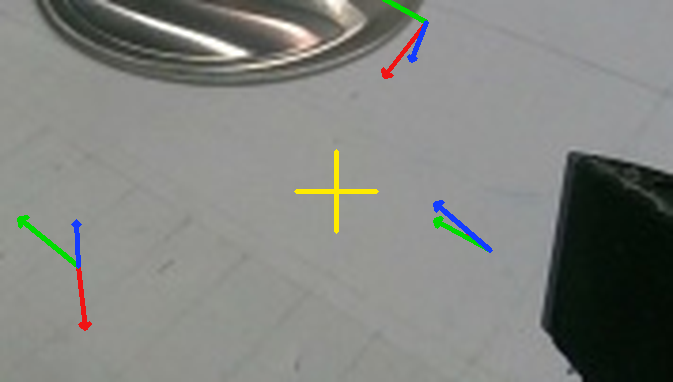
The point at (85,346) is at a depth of 0.188 metres.
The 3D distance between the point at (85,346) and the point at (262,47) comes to 0.122 metres.
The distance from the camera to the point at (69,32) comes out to 0.270 metres.
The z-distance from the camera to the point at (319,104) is 0.258 metres.
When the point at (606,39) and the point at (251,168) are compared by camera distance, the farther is the point at (606,39).
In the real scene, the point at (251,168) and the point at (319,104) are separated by 0.035 metres, point to point.
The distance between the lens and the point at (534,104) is 0.267 metres.
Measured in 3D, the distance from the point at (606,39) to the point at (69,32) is 0.179 metres.
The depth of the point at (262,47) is 0.269 metres.
